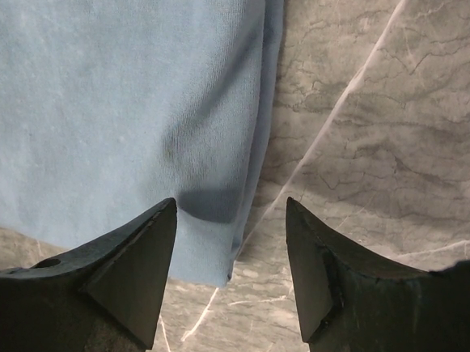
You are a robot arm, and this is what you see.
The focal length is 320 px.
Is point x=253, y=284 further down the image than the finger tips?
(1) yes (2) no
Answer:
(1) yes
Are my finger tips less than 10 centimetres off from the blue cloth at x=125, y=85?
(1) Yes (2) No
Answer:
(1) Yes
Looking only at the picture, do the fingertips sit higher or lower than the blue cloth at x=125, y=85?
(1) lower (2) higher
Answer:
(1) lower
